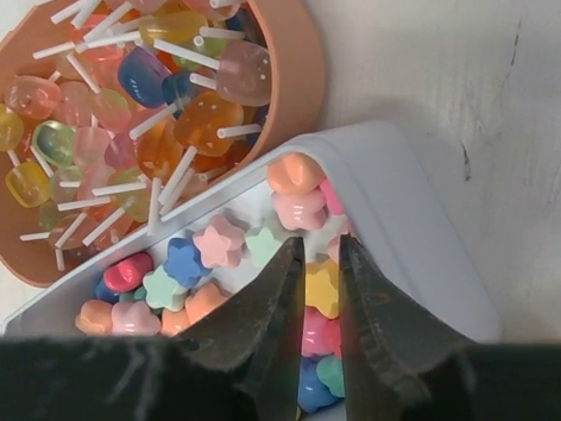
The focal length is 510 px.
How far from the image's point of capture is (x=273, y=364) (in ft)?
0.231

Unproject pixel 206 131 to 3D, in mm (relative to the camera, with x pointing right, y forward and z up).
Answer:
(-23, 166, 25)

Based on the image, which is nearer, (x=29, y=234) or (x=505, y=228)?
(x=505, y=228)

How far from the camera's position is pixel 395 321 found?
0.084 meters

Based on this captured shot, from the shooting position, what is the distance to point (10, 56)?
230mm

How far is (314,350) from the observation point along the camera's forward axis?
21.1cm

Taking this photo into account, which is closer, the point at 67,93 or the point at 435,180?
the point at 435,180

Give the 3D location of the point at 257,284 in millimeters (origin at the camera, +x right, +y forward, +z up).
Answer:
(-4, 105, -15)

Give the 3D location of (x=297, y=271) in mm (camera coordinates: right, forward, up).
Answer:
(4, 115, -13)

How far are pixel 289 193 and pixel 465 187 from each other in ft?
0.207

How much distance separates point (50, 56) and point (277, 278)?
0.578ft

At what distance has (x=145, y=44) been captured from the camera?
0.575 ft

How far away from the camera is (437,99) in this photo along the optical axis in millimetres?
176

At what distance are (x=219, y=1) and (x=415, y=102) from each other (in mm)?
76

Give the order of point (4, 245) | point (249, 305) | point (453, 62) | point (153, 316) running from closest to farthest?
point (249, 305) < point (453, 62) < point (153, 316) < point (4, 245)

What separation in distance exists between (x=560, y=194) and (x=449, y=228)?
38 millimetres

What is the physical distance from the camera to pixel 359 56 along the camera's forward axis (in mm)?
187

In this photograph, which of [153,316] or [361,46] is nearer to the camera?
[361,46]

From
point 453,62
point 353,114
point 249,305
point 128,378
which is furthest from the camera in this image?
point 353,114

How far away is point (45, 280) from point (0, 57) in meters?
0.103

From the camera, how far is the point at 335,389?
0.688ft

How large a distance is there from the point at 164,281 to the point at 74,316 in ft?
0.177

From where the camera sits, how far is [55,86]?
25.4 centimetres
